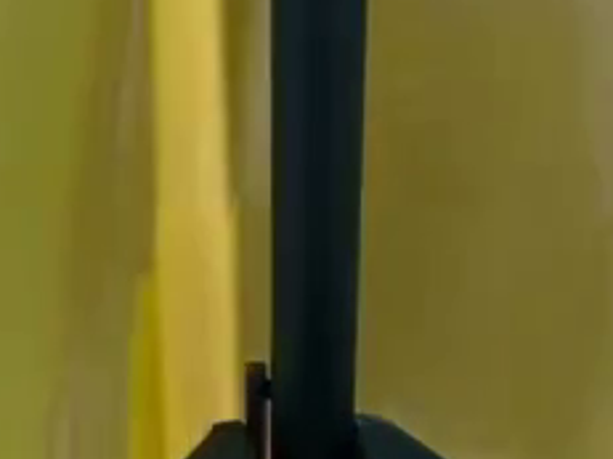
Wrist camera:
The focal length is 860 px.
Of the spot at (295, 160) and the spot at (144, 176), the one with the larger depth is the spot at (144, 176).
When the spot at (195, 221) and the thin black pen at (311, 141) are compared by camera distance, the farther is the spot at (195, 221).
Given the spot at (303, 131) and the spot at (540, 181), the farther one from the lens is the spot at (540, 181).
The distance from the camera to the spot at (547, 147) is 12.5 cm.
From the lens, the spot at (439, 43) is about 12.4 cm away.
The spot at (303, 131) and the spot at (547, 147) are 4.8 cm apart.
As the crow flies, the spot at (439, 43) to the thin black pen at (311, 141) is 4.1 cm.
